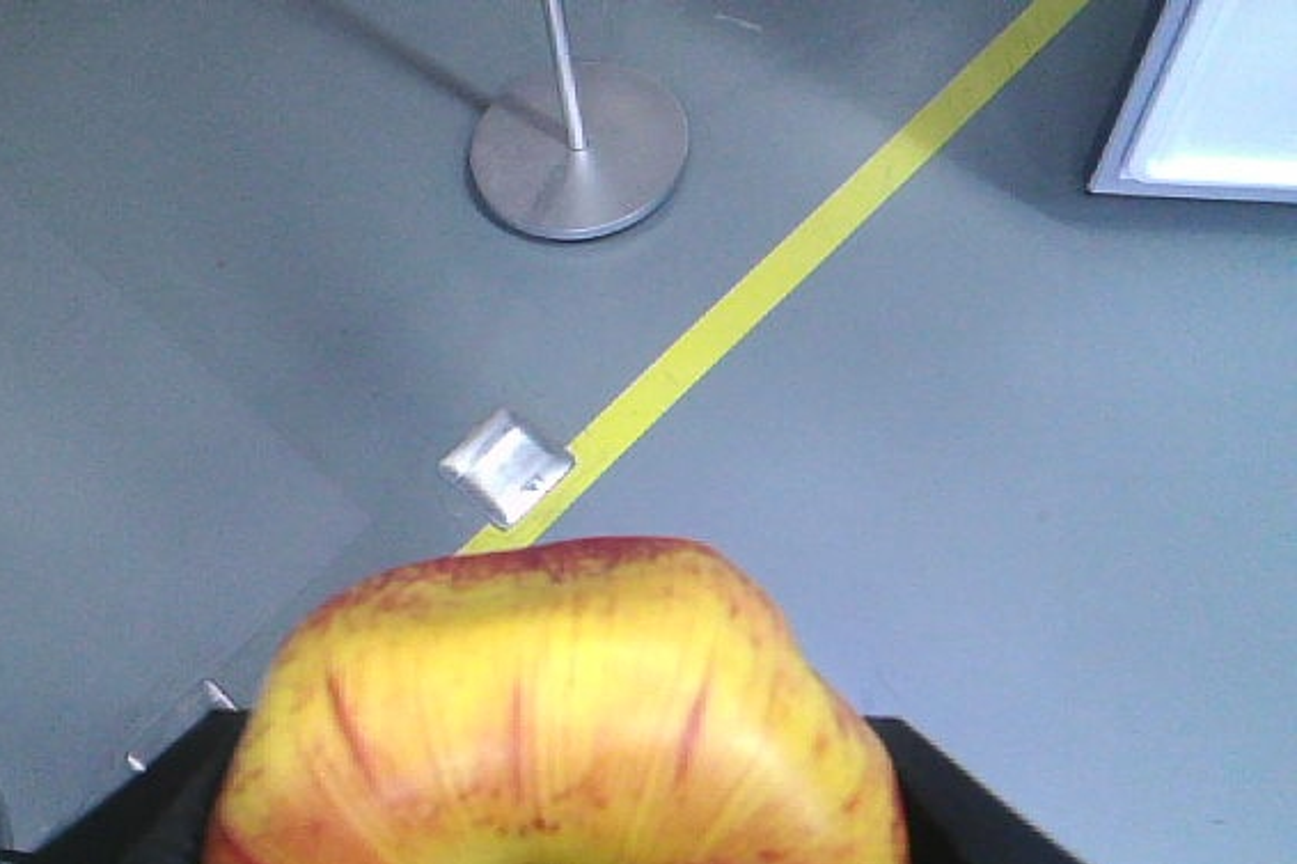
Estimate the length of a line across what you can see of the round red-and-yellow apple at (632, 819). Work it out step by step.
Actual size ≈ 5.9 cm
Opposite edges: (211, 819), (901, 819)
Apparent size = 901 - 211 = 690 px
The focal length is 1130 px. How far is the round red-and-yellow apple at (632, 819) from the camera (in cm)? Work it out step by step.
Depth = focal length · actual size / apparent size = 1130 · 5.9 / 690 = 9.7 cm
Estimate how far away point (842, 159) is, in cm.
141.4
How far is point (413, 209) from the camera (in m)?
1.466
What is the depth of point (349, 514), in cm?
127.7
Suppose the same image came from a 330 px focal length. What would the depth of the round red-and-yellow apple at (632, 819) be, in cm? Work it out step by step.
Depth = focal length · actual size / apparent size = 330 · 5.9 / 690 = 2.8 cm
